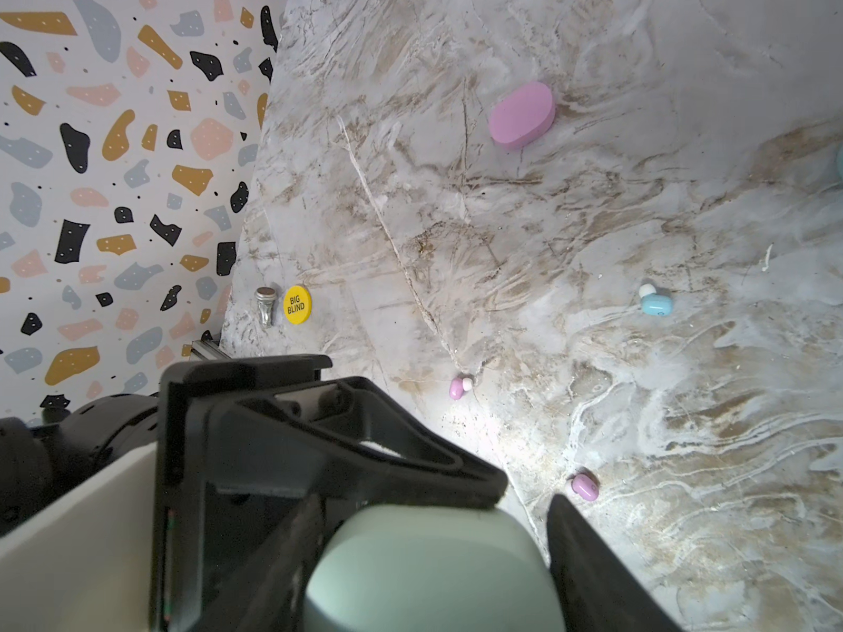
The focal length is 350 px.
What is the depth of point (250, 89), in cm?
56.7
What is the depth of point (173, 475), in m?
0.107
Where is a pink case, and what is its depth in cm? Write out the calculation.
Position in the image: (520, 121)
Opposite edges: (508, 96), (538, 137)
Apparent size = sqrt((538 - 508)^2 + (137 - 96)^2) = 51 px
Real size ≈ 4.6 cm
Depth = focal length * real size / apparent size = 350 * 4.6 / 51 = 31.6 cm
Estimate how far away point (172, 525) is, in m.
0.104
